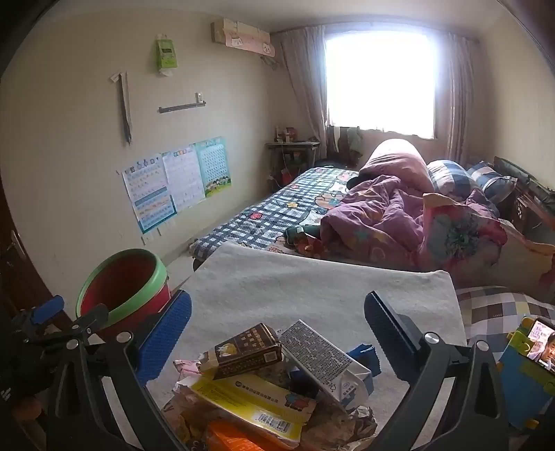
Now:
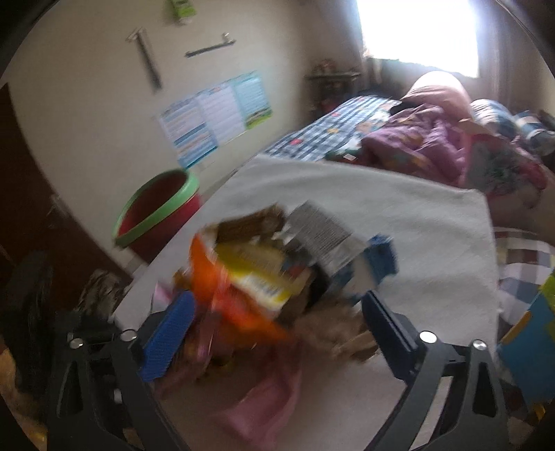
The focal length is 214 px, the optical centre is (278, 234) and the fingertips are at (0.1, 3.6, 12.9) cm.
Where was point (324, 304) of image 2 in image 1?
[323, 416]
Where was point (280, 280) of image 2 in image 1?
[288, 411]
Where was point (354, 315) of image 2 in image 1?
[348, 419]
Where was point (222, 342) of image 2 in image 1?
out of view
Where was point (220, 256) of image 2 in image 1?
[221, 393]
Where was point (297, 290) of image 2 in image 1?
[306, 418]
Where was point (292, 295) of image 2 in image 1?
[303, 425]
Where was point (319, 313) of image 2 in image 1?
[320, 424]
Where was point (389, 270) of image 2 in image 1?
[376, 372]
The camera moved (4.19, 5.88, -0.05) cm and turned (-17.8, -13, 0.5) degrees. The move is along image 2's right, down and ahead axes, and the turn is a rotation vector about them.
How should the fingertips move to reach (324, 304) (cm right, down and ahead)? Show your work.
In image 1: (323, 416)
Lens distortion: too large to triangulate
Depth ≈ 17.0 cm
Right of the camera ≈ 3.9 cm
Down from the camera ≈ 5.9 cm
Offset = (right, down, depth) − fingertips = (3.9, 5.9, 17.0) − (0.1, 3.6, 12.9) = (3.8, 2.3, 4.1) cm
Between the fingers? no
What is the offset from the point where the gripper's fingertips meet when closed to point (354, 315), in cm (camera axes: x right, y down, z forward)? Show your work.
In image 1: (348, 419)
Lens distortion: too large to triangulate
Depth ≈ 16.2 cm
Right of the camera ≈ 6.4 cm
Down from the camera ≈ 6.8 cm
Offset = (right, down, depth) − fingertips = (6.4, 6.8, 16.2) − (0.1, 3.6, 12.9) = (6.3, 3.2, 3.3) cm
Between the fingers? no
